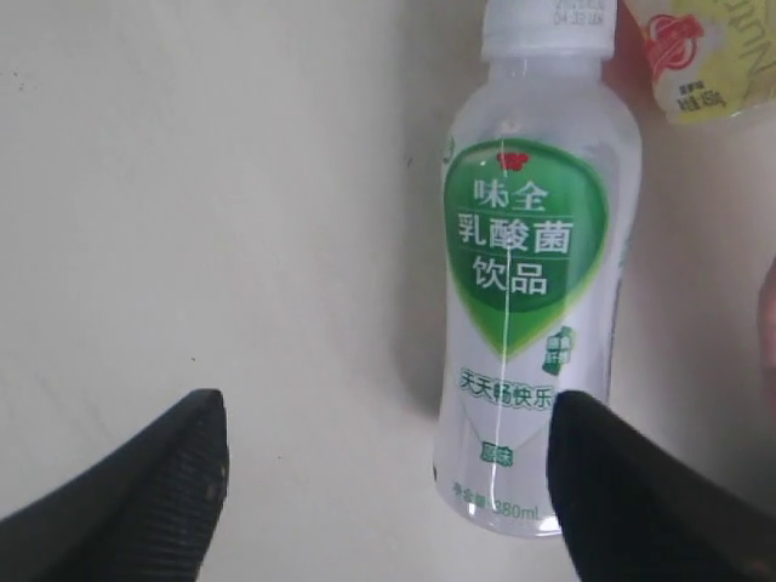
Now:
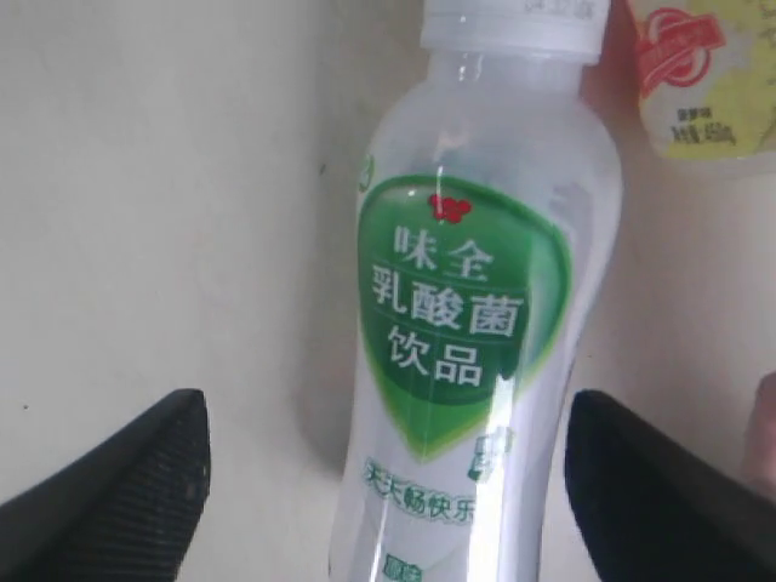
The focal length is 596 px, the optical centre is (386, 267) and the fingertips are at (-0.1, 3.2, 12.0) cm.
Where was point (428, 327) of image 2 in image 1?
[503, 252]
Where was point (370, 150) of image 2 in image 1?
[450, 133]
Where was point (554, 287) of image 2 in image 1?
[596, 214]
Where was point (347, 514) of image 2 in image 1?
[448, 418]
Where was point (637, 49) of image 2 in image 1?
[644, 47]
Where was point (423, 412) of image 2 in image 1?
[504, 321]
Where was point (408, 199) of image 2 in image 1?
[481, 159]
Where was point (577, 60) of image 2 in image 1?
[596, 54]
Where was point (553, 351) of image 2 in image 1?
[601, 265]
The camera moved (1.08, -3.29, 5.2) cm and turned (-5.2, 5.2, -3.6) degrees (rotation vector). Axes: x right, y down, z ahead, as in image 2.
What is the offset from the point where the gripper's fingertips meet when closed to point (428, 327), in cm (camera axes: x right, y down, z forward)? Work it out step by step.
Match in image 1: (503, 252)
Lens distortion: small
Corrected for the turn = (503, 252) rotated by (5.2, -5.2, 3.6) degrees = (451, 204)
Disparity in y = 204 − 327 = -123 px
Pixels from centre = 204 − 267 = -63 px
Depth = (focal length × move down − pixels from centre × move ahead) / disparity = (596 × (-3.29) − (-63) × 5.2) / (-123) = (-1960.84 − (-327.6)) / (-123) = -1633.24 / (-123) = 13.3 cm
Right of the camera = (x − centre x) × depth / focal length = (428 − 386) × 13.3 / 596 = 0.9 cm
Down from the camera = (y − centre y) × depth / focal length = (327 − 267) × 13.3 / 596 = 1.3 cm
From the fingertips = (right, down, depth) − fingertips = (0.9, 1.3, 13.3) − (-0.1, 3.2, 12.0) = (1.0, -1.9, 1.3) cm
Is that point where the fingertips would close? no
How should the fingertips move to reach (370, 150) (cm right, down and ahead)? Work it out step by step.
Match in image 1: (450, 133)
Lens distortion: small
Corrected for the turn = (450, 133) rotated by (5.2, -5.2, 3.6) degrees = (407, 79)
Disparity in y = 79 − 150 = -71 px
Pixels from centre = 79 − 267 = -188 px
Depth = (focal length × move down − pixels from centre × move ahead) / disparity = (596 × (-3.29) − (-188) × 5.2) / (-71) = (-1960.84 − (-977.6)) / (-71) = -983.24 / (-71) = 13.8 cm
Right of the camera = (x − centre x) × depth / focal length = (370 − 386) × 13.8 / 596 = -0.4 cm
Down from the camera = (y − centre y) × depth / focal length = (150 − 267) × 13.8 / 596 = -2.7 cm
From the fingertips = (right, down, depth) − fingertips = (-0.4, -2.7, 13.8) − (-0.1, 3.2, 12.0) = (-0.3, -5.9, 1.8) cm
Is that point where the fingertips would close? no
